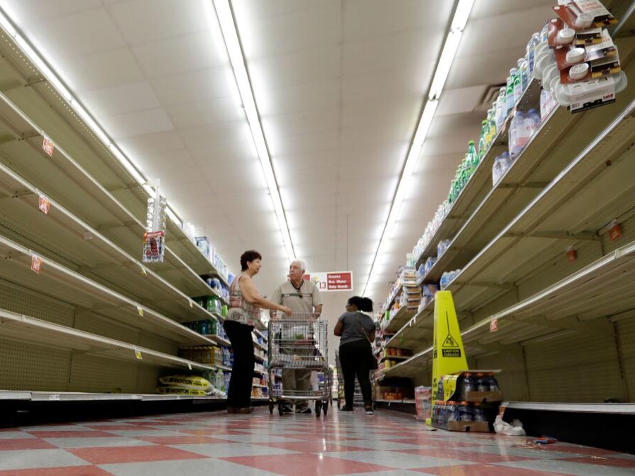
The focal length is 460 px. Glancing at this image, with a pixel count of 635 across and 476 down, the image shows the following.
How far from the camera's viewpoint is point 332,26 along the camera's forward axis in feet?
15.6

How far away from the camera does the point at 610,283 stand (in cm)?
213

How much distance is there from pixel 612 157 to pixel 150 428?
2848mm

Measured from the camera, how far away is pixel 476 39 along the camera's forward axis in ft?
16.5

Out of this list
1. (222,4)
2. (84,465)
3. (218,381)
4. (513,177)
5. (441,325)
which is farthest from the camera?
(218,381)

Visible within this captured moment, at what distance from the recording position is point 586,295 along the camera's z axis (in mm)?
2328

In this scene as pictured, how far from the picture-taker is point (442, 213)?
191 inches

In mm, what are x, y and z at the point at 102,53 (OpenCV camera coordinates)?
(-2334, -2007, 4857)

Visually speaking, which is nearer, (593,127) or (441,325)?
(593,127)

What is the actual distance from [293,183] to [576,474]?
288 inches

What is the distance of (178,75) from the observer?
5322 mm

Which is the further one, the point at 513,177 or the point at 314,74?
the point at 314,74

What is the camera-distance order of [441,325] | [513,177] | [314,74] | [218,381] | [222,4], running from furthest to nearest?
[218,381] → [314,74] → [222,4] → [441,325] → [513,177]

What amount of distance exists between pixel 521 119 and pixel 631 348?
1.41 m

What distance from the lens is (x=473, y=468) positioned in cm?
146

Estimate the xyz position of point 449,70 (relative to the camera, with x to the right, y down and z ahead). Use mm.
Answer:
(1493, -1926, 5472)

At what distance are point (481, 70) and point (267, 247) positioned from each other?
764 centimetres

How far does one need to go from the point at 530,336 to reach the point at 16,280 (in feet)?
12.7

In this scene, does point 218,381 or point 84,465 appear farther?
point 218,381

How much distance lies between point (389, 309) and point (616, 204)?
6.34m

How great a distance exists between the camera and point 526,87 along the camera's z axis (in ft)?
8.71

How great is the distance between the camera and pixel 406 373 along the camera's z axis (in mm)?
8048

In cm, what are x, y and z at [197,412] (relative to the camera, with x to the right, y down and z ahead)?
(-151, 217, 568)
